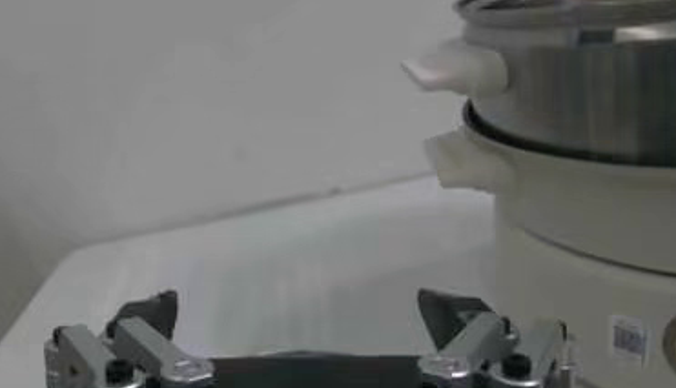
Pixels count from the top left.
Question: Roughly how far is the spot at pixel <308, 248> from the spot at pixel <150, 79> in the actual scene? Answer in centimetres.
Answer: around 26.0 cm

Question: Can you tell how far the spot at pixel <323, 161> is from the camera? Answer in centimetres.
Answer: around 70.7 cm

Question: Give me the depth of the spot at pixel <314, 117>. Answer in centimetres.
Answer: around 68.8 cm

